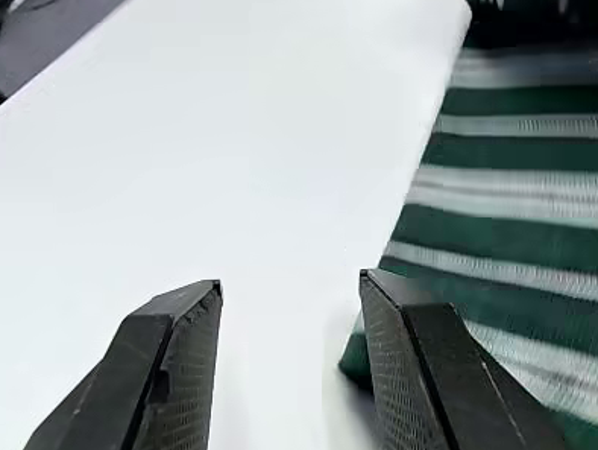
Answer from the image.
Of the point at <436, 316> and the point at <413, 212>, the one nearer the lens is the point at <436, 316>.
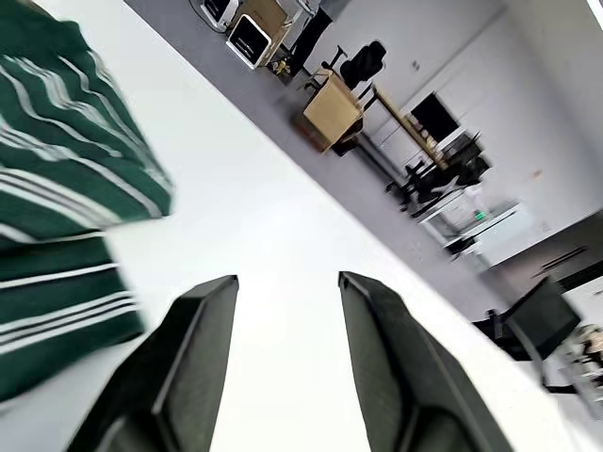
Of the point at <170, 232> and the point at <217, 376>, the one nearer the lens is the point at <217, 376>.
